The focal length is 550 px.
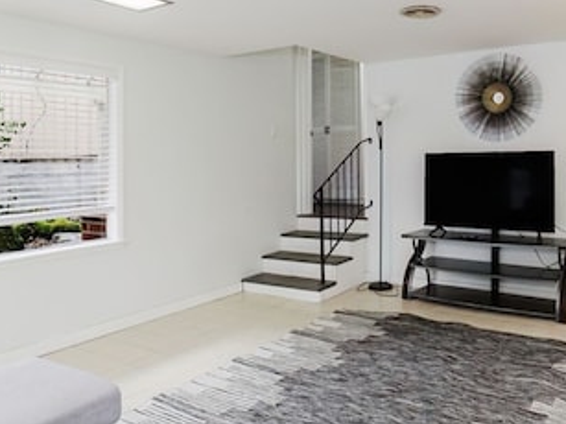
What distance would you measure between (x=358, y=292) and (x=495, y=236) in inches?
58.6

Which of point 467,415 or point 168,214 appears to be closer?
point 467,415

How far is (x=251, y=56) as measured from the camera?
5.52m

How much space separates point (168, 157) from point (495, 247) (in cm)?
291

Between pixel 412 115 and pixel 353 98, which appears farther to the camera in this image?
pixel 353 98

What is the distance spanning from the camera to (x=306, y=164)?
6.58 meters

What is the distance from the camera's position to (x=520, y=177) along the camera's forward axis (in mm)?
4322

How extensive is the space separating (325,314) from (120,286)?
5.32 feet

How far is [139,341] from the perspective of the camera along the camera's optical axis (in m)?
4.29

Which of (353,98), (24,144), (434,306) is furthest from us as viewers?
(353,98)

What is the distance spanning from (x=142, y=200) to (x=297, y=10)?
2.08 meters

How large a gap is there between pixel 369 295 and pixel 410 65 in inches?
89.3

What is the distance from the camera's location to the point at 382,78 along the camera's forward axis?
17.6 feet

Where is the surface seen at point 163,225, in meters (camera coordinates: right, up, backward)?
(-0.96, -0.09, -4.86)

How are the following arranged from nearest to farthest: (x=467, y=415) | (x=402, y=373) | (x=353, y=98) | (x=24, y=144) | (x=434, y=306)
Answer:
(x=467, y=415), (x=402, y=373), (x=24, y=144), (x=434, y=306), (x=353, y=98)

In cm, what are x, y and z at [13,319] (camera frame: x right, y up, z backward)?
(-170, -66, -401)

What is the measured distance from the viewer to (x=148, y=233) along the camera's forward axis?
475 cm

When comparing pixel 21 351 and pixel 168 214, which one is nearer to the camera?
pixel 21 351

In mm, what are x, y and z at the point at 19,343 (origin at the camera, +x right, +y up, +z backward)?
(-1668, -823, -4046)

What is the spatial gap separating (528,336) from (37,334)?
3.38 meters

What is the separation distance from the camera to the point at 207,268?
5271 millimetres

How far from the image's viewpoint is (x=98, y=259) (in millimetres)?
4441

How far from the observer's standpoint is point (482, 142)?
4.81m
